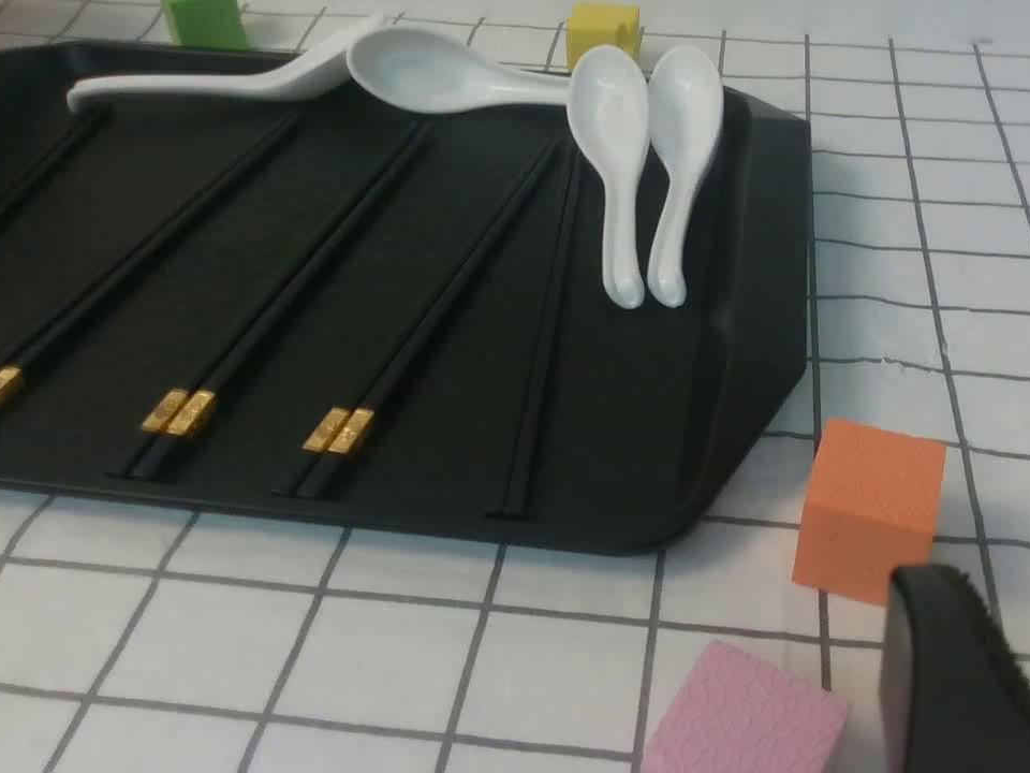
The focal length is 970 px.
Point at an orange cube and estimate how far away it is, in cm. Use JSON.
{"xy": [871, 505], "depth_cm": 27.2}
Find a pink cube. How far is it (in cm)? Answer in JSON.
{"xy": [742, 714], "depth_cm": 23.6}
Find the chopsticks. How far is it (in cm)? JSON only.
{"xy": [260, 332], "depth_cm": 38.0}
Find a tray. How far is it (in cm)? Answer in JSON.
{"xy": [646, 408], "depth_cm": 34.9}
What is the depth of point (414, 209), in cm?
45.1
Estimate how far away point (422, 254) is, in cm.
42.2
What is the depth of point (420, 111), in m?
0.515
